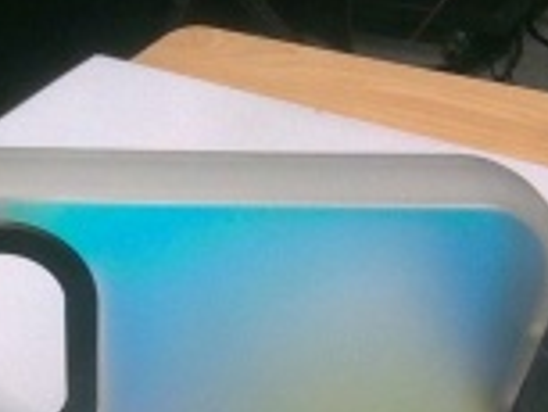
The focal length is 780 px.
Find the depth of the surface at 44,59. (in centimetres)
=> 131 centimetres.
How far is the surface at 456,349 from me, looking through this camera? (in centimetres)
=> 8 centimetres.
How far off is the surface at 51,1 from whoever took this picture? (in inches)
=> 51 inches.
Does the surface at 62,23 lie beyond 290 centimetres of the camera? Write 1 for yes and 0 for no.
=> 0
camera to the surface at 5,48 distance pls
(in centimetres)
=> 122 centimetres.
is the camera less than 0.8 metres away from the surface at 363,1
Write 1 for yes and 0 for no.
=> 0
